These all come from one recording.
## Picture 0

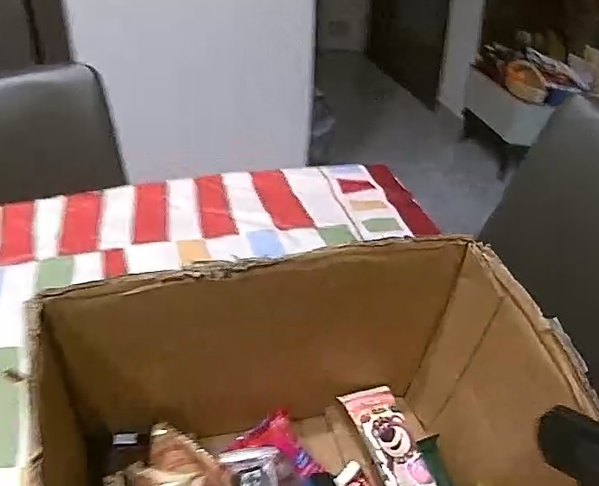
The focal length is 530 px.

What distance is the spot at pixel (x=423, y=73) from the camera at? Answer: 292.1cm
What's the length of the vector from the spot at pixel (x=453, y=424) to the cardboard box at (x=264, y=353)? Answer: 13.6cm
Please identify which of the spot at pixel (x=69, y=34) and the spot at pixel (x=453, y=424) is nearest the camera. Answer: the spot at pixel (x=453, y=424)
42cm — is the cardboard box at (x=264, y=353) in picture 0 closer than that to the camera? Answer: yes
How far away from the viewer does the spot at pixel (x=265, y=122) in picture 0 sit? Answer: 144.0cm
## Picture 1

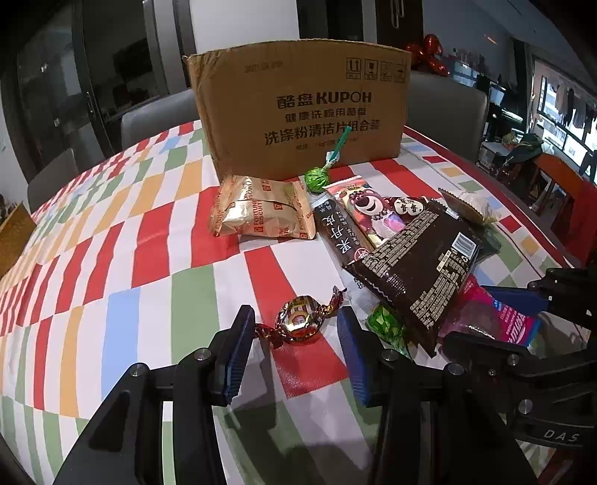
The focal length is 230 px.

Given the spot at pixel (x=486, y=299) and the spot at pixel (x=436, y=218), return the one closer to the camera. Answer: the spot at pixel (x=486, y=299)
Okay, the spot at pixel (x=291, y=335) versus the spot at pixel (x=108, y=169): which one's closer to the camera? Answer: the spot at pixel (x=291, y=335)
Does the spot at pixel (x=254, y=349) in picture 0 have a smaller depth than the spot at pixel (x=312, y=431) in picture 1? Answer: no
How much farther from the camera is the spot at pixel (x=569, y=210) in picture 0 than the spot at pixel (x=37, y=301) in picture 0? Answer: 49.7cm
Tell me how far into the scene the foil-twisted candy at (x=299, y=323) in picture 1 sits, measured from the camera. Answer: 12.6cm
